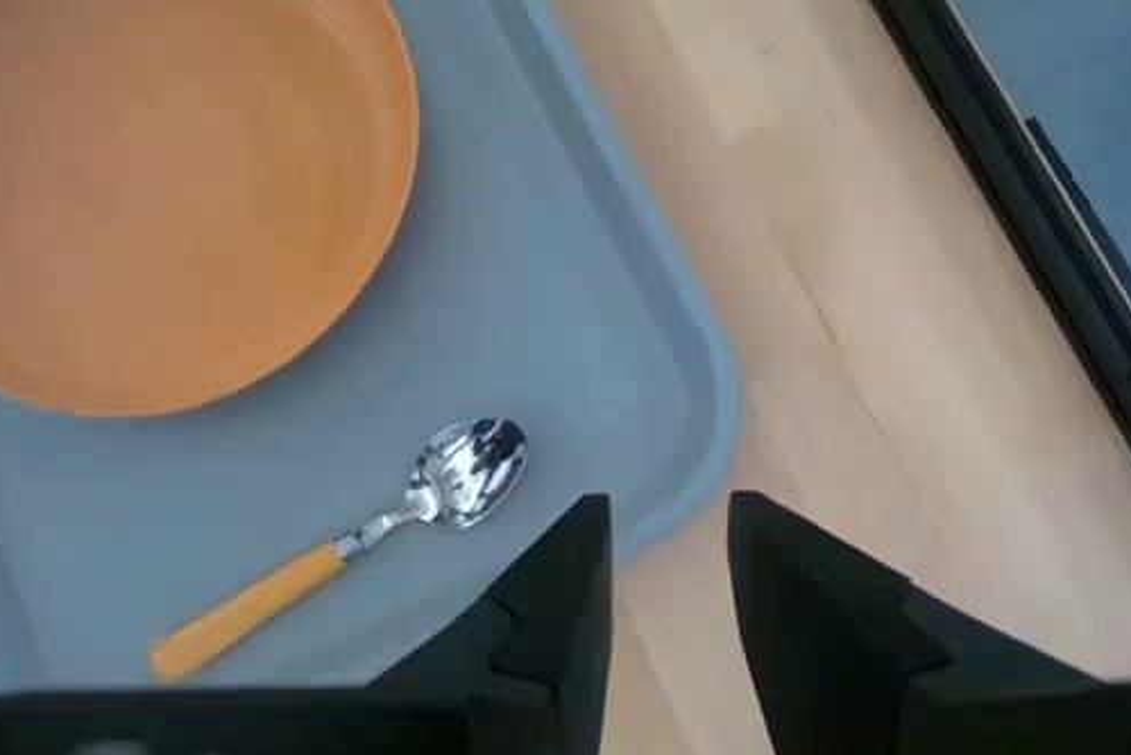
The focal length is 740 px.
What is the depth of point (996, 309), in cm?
34.2
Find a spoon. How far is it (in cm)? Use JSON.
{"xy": [472, 454], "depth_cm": 32.0}
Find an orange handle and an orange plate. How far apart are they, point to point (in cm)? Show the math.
Orange handle: at (205, 638), depth: about 32.0 cm
Orange plate: at (143, 150), depth: about 34.9 cm
Difference in the image plane: about 22.9 cm
Depth difference = 34.9 - 32.0 = 2.9 cm
Total distance = sqrt(difference in the image plane^2 + depth difference^2) = sqrt(22.9^2 + 2.9^2) = 23.1 cm
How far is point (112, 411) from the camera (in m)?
0.31
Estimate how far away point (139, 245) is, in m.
0.34
